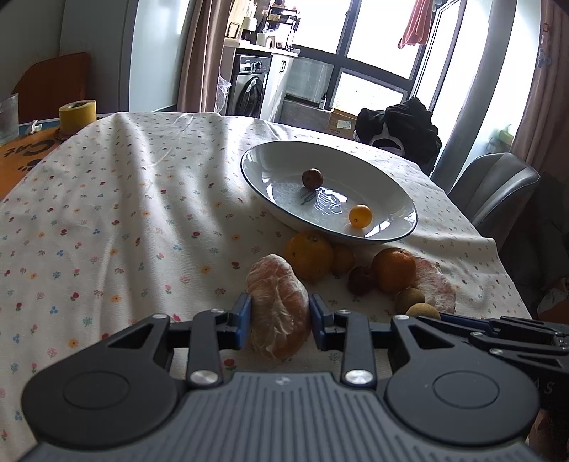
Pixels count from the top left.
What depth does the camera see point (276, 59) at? Roughly 187.3 cm.
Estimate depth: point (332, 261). Roughly 21.2 cm.
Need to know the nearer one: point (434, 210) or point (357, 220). Point (357, 220).
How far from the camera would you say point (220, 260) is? Roughly 20.7 cm.
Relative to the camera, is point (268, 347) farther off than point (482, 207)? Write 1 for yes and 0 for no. 0
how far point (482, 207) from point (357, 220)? Roughly 96.2 cm.
